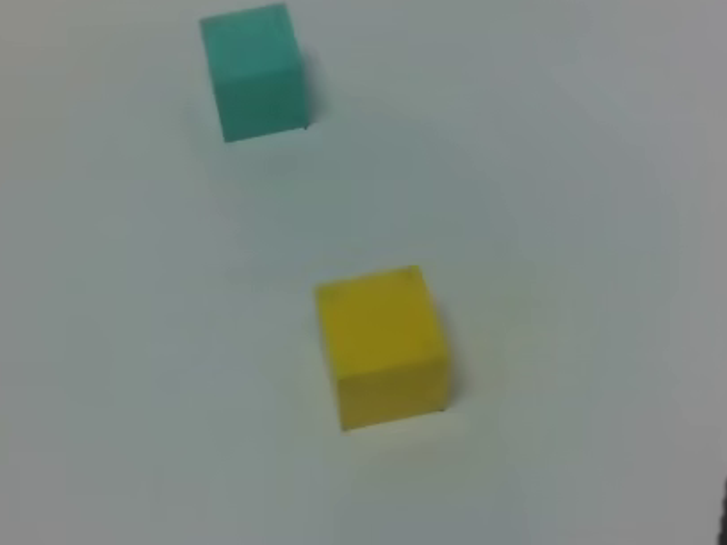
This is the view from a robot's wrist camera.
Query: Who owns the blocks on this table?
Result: I can't tell from the photo who owns them.
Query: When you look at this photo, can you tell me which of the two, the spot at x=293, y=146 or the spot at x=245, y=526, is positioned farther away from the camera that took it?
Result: The spot at x=293, y=146.
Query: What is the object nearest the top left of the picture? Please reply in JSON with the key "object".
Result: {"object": "teal cube"}
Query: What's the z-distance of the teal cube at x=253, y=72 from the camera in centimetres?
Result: 45.8 cm.
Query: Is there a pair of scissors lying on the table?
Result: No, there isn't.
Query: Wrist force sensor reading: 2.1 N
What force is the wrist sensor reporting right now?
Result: The wrist sensor is reporting 2.1 N.
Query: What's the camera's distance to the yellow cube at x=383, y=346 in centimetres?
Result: 37.3 cm.
